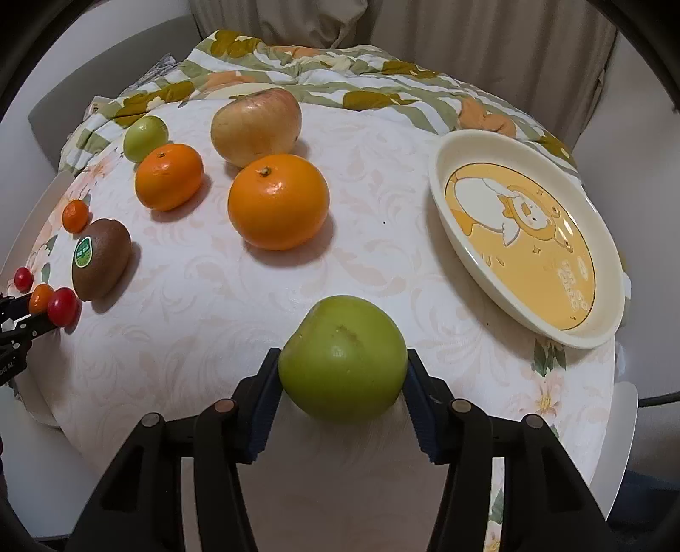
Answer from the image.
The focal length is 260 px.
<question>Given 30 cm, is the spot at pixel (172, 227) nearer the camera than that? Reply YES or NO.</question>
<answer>YES.</answer>
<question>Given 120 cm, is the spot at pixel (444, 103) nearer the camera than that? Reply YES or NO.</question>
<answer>YES.</answer>
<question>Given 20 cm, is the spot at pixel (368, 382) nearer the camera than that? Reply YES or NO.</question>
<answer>YES.</answer>
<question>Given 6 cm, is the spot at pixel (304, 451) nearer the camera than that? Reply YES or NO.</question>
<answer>NO.</answer>
